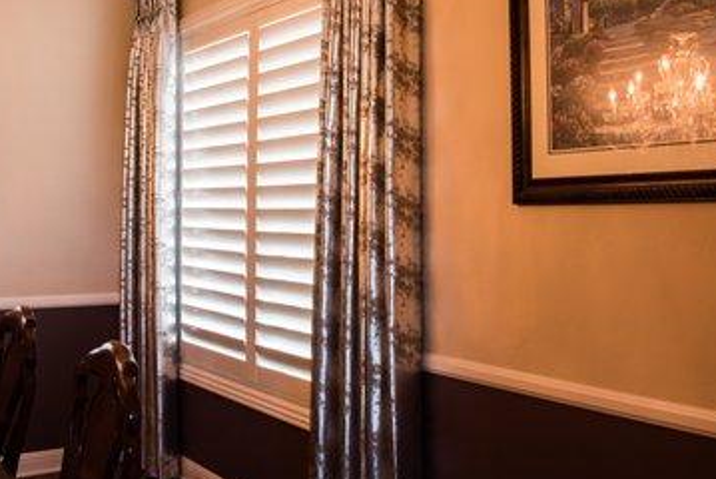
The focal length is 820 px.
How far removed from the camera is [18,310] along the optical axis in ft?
8.25

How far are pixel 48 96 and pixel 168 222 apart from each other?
98 cm

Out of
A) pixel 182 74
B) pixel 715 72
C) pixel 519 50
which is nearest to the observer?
pixel 715 72

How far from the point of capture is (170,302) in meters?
3.99

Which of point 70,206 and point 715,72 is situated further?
point 70,206

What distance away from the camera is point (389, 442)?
2499 millimetres

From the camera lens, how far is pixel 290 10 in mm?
3280

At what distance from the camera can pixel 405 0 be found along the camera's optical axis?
8.39 ft

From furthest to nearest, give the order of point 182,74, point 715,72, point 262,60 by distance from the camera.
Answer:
point 182,74 → point 262,60 → point 715,72

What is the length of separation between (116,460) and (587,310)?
119 centimetres

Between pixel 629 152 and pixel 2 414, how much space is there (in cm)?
190

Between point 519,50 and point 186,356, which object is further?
point 186,356

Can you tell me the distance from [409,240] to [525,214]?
1.43 ft

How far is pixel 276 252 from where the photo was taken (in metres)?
3.31

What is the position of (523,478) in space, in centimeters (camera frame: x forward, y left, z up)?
(227, -45, -65)

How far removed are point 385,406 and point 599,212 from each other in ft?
2.94

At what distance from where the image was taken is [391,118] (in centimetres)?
252

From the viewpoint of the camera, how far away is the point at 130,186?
4.14 meters

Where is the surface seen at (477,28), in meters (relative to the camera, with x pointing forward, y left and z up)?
(2.39, -0.36, 0.63)

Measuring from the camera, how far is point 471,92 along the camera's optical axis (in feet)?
7.91

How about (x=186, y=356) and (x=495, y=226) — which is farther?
(x=186, y=356)

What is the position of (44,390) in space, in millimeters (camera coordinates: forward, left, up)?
(4281, 1592, -761)

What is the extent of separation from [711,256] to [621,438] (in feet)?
1.69
